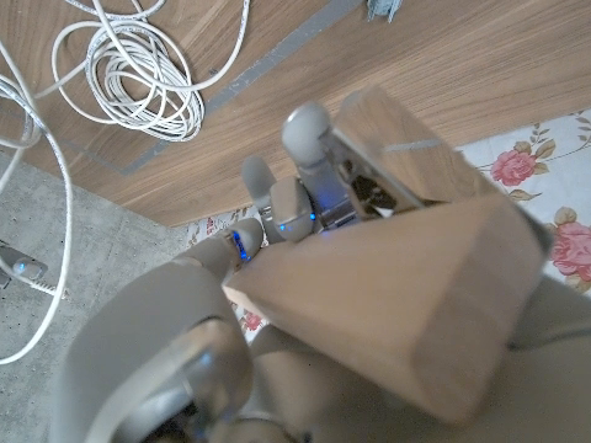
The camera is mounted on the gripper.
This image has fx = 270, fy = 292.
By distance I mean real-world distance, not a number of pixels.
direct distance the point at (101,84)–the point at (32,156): 16.4 inches
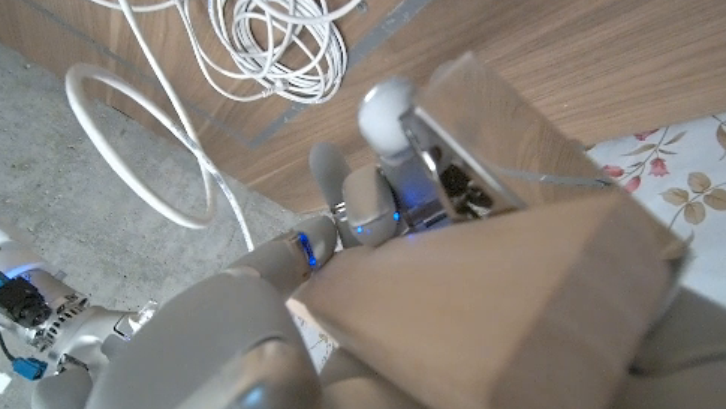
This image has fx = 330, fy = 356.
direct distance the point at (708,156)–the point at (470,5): 10.6 inches
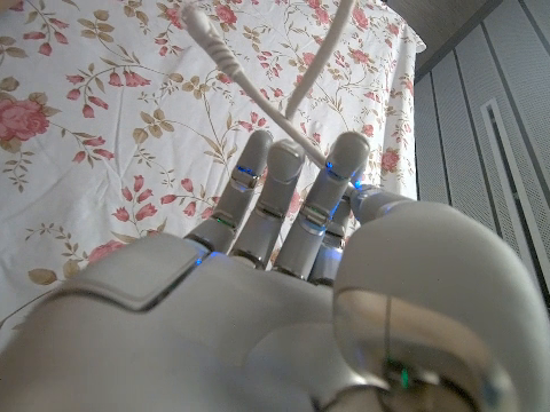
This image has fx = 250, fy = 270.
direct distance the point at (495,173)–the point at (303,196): 50.0 inches
